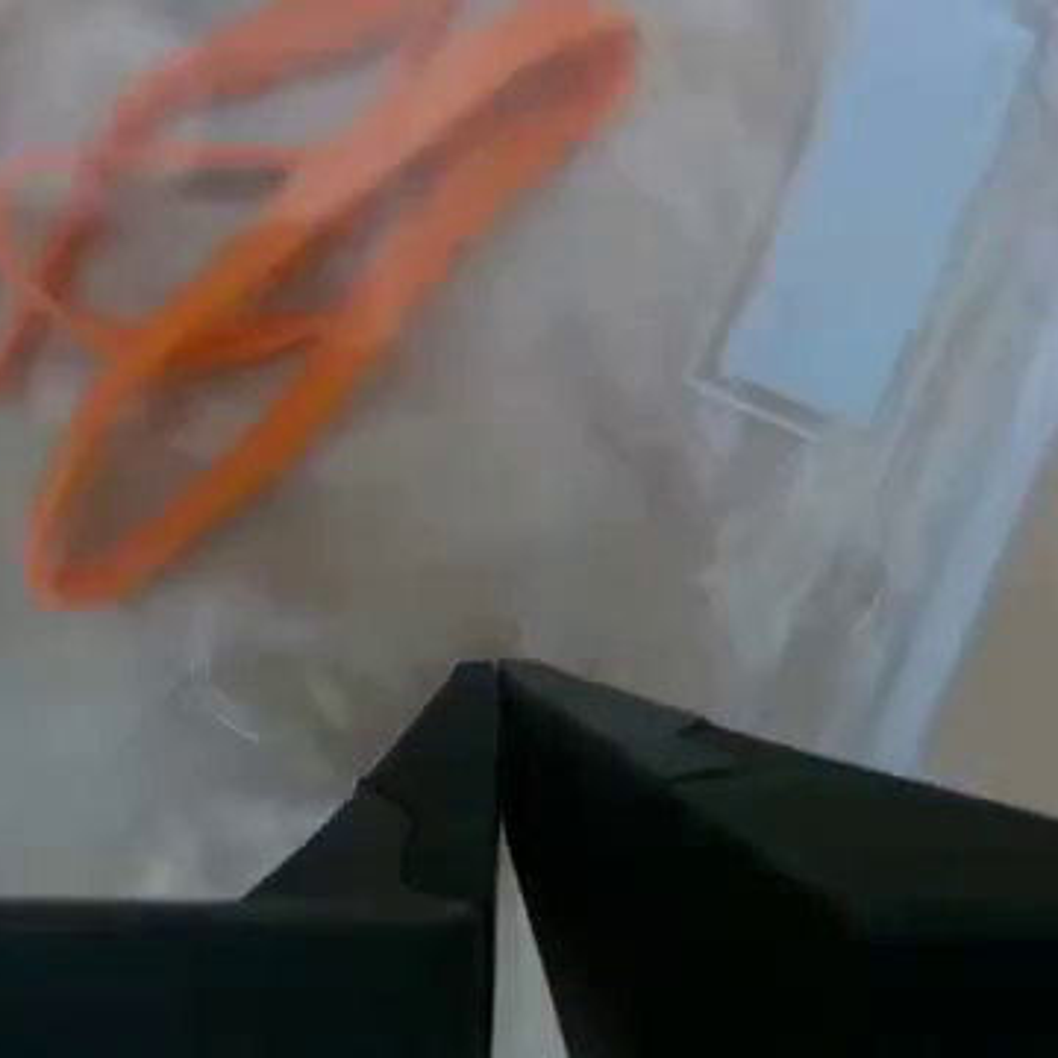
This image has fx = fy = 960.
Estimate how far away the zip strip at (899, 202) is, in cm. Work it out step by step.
True size: about 1.9 cm
Edges: (804, 167), (956, 223)
Apparent size = sqrt((956 - 804)^2 + (223 - 167)^2) = 162 px
Depth = focal length * true size / apparent size = 960 * 1.9 / 162 = 11.3 cm
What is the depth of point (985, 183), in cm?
10.6
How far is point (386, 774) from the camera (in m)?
0.08
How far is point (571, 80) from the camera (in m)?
0.10
